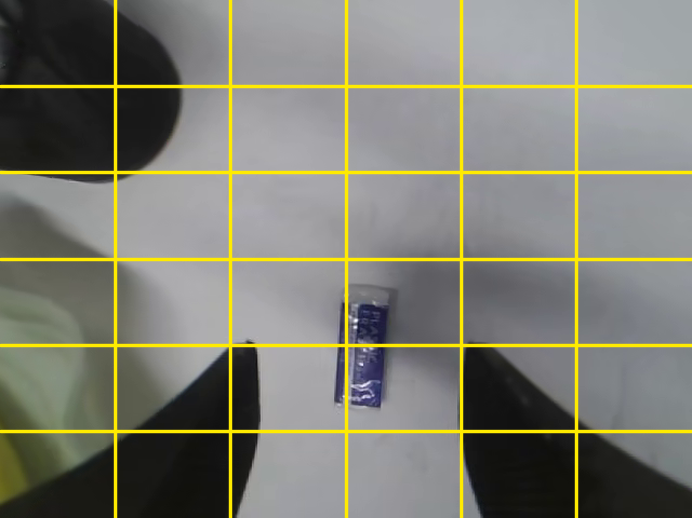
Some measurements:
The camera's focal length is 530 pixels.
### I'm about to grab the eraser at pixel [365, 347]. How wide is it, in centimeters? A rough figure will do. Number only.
2

